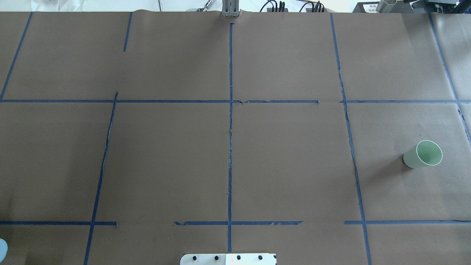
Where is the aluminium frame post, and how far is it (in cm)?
(230, 8), 98.9 cm
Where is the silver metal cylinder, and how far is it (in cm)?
(383, 6), 107.6 cm
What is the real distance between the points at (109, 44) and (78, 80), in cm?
18.0
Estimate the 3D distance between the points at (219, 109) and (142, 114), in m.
0.26
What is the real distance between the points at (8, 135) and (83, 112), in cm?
24.4
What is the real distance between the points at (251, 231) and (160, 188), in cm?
30.7
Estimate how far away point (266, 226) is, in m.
0.76
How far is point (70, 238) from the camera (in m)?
0.74
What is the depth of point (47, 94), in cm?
90.3
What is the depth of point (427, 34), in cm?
101.6
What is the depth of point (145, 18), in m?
1.02
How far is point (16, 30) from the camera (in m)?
0.99
